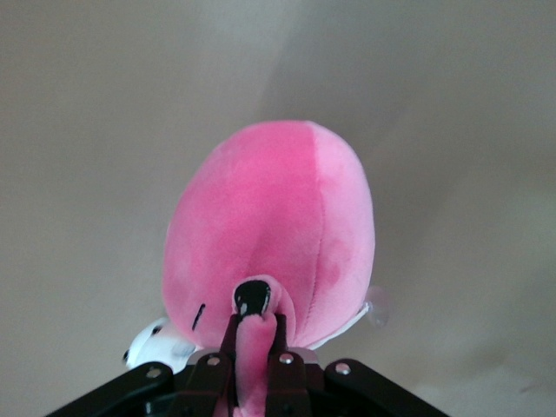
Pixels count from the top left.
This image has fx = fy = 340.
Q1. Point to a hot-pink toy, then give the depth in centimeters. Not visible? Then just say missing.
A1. (269, 217), 17.9 cm

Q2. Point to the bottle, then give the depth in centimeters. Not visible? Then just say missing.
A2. missing

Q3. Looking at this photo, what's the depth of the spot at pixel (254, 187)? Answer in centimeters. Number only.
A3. 18.4

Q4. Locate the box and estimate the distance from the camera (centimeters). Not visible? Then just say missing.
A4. missing

